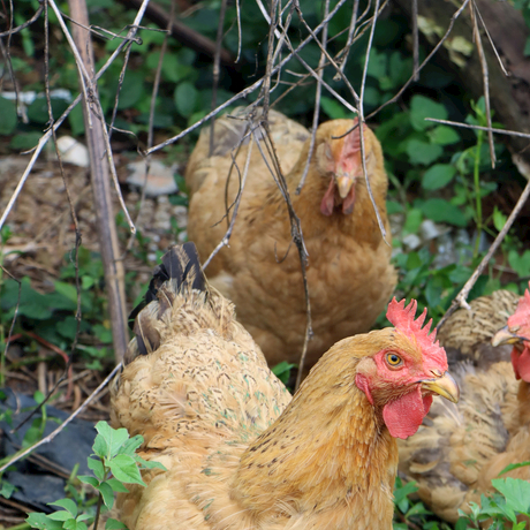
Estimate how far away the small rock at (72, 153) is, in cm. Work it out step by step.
Edges: (56, 151), (88, 151)
Physical size ≈ 16.4 cm
Size in pixels = 88 - 56 = 32 px
Focal length ≈ 930 px
Depth = focal length × physical size / size in pixels = 930 × 16.4 / 32 = 476.6 cm
